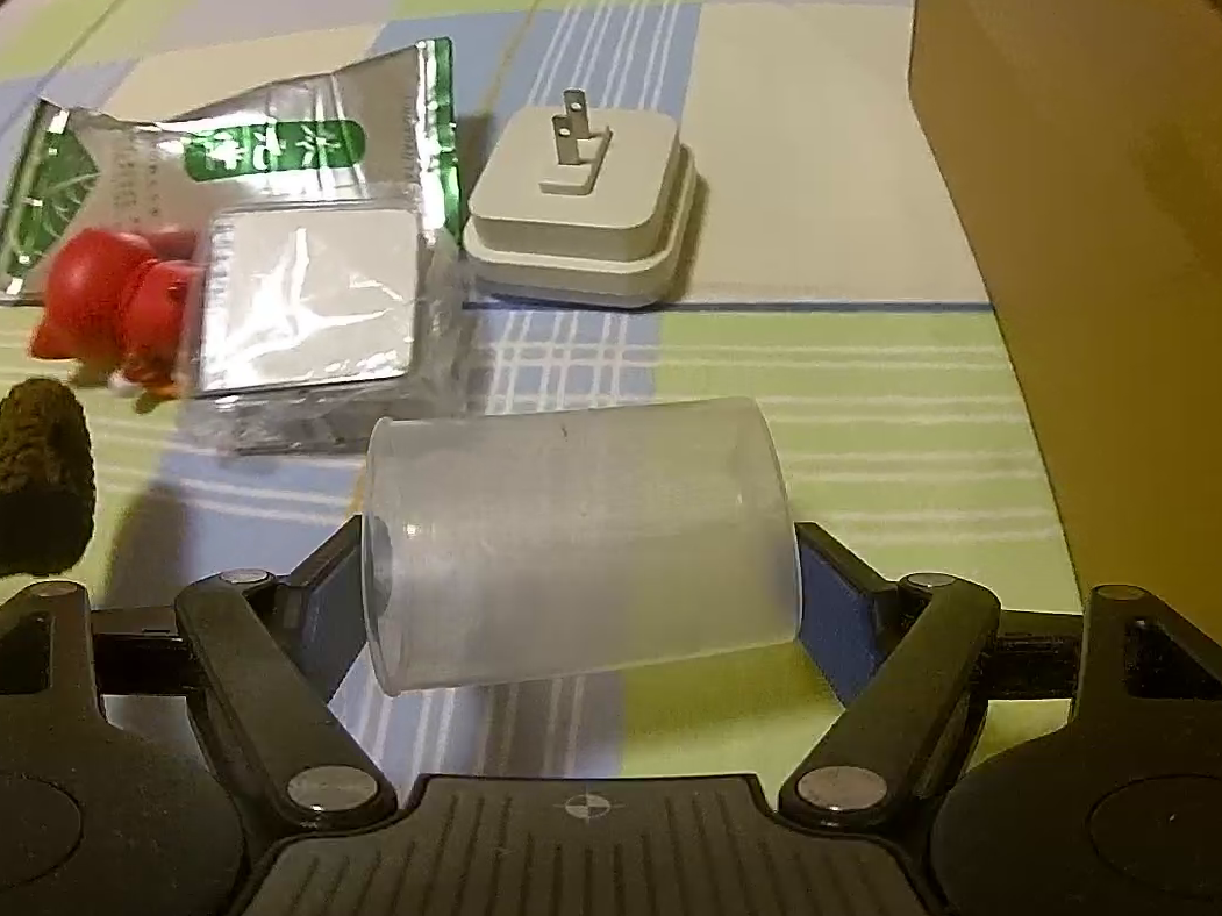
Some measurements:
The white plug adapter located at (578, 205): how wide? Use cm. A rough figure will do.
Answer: Looks like 6 centimeters.
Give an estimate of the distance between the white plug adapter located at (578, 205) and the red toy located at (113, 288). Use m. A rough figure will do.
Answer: It comes to 0.15 meters.
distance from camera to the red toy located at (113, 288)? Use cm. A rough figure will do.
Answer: That's 24 centimeters.
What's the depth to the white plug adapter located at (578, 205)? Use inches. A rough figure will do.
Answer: 10 inches, roughly.
